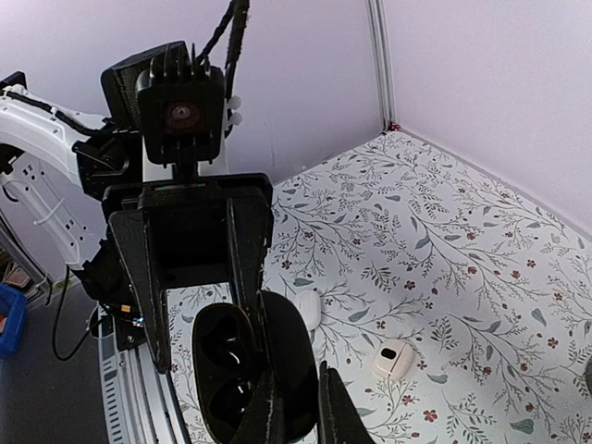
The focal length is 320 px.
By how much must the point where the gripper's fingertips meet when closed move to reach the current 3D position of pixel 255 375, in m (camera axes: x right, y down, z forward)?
(-0.015, -0.002, 0.001)

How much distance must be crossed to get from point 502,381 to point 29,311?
0.963 meters

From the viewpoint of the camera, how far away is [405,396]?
1.069 ft

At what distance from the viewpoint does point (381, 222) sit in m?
0.559

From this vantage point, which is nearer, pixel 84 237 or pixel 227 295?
pixel 84 237

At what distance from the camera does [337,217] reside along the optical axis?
1.945 feet

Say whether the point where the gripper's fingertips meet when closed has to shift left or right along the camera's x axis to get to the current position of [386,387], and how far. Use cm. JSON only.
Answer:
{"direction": "right", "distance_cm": 10.8}

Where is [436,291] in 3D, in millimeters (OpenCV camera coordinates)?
(203, 105, 425)

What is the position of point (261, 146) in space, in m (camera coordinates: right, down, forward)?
(-0.086, -0.175, 0.736)

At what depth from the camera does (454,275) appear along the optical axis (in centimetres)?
43.7

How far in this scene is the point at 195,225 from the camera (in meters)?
0.169

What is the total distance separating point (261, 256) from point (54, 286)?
2.499ft

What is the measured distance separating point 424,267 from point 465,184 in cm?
23.9

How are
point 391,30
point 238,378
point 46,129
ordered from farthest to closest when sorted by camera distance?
point 391,30 → point 46,129 → point 238,378

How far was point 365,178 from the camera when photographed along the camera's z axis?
0.667 meters

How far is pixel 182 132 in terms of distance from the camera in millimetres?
135

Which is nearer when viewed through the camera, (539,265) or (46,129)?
(46,129)

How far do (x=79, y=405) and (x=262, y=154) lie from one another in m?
0.660

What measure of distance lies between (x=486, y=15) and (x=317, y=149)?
0.527 m

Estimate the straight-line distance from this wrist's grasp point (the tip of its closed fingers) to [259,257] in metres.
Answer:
0.069

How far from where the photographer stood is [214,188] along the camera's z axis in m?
0.182

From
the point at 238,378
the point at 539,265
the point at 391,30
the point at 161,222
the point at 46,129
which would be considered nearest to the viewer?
the point at 238,378

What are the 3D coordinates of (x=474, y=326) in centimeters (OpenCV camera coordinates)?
(24.1, 14.5, 36.6)

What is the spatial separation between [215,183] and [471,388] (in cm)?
36.7

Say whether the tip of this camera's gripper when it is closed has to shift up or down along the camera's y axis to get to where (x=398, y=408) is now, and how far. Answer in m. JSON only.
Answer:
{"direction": "down", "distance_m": 0.172}

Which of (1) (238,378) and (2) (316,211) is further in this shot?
(2) (316,211)

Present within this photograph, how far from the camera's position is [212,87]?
0.116 metres
